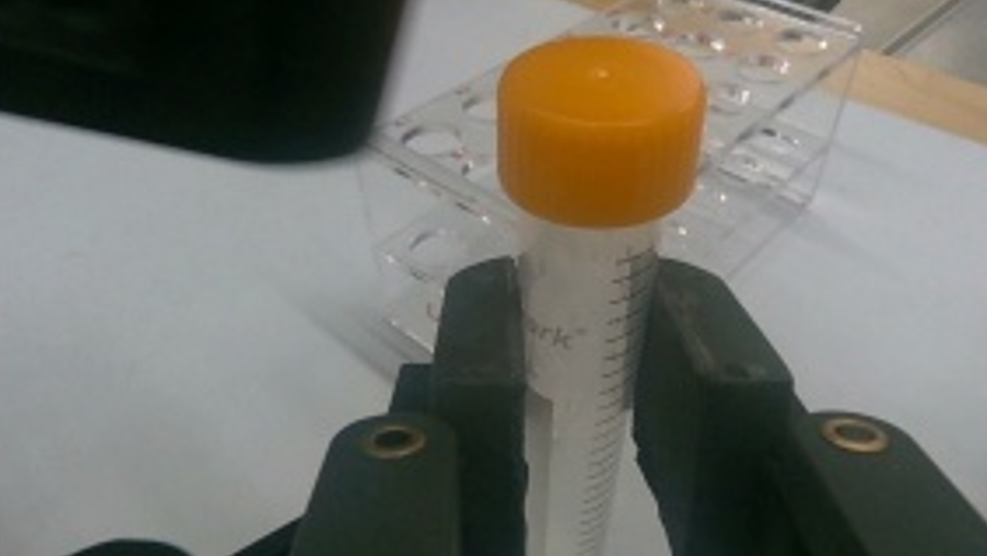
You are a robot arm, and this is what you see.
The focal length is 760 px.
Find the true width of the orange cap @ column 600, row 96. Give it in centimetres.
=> Roughly 1.7 centimetres.
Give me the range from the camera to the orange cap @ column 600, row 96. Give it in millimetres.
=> Around 64 millimetres.
